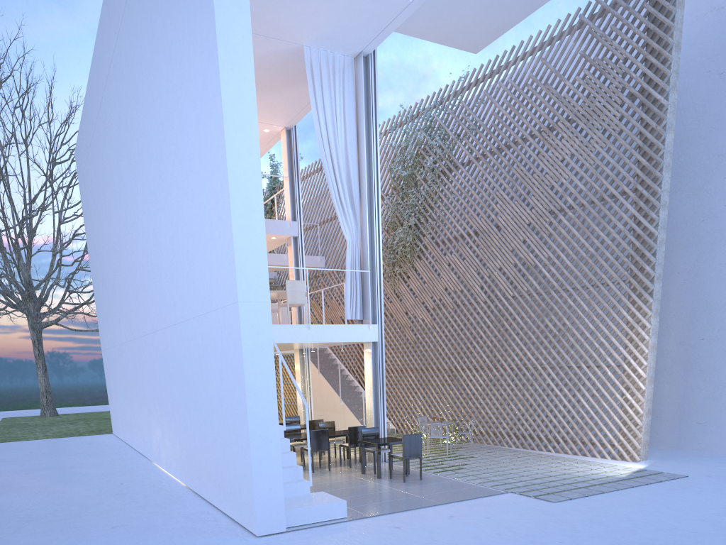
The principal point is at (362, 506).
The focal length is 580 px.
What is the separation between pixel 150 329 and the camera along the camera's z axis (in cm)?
570

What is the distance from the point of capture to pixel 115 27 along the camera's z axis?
5.10 meters

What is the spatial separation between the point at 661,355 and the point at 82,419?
39.6ft

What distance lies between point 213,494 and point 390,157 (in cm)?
592

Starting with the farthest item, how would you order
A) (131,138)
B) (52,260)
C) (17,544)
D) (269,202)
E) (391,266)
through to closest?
1. (52,260)
2. (269,202)
3. (391,266)
4. (131,138)
5. (17,544)

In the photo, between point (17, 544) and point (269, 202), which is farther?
point (269, 202)

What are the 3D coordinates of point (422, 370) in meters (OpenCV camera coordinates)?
(0.83, -1.90, 8.07)

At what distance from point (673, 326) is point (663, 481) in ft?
7.64

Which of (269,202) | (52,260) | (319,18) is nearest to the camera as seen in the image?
(319,18)

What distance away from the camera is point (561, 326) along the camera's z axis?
607cm

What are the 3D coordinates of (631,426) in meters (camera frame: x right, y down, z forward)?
(2.59, -0.77, 5.62)

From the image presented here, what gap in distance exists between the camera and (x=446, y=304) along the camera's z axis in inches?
289

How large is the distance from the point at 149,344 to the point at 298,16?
3.05 m

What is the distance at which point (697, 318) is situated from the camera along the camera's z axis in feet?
19.5

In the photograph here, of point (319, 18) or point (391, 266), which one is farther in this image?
point (391, 266)

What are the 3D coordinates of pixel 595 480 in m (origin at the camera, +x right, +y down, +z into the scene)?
(1.94, -0.22, 4.86)

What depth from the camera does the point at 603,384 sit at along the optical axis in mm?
5849

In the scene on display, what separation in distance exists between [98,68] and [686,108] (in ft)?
19.8

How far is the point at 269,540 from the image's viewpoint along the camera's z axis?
3558 millimetres

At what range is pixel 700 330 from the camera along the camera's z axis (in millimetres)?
5928

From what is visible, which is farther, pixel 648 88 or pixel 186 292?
pixel 648 88

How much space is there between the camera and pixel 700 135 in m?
5.65

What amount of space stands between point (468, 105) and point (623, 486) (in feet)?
16.2
